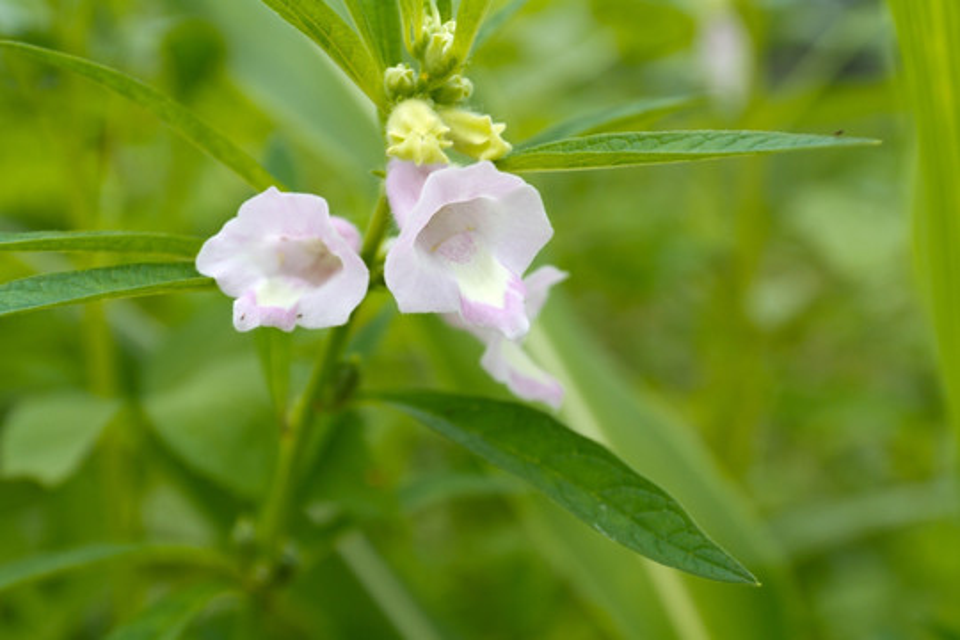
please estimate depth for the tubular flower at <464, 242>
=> 248 millimeters
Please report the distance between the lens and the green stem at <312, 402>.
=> 276 millimeters
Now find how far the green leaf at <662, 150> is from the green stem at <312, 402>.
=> 86 millimeters
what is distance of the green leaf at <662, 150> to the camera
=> 227 millimeters
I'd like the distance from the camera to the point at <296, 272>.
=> 252 millimeters
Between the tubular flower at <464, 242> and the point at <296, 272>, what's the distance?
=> 29 millimeters
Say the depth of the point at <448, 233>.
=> 251 millimeters
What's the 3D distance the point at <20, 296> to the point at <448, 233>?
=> 69 millimeters
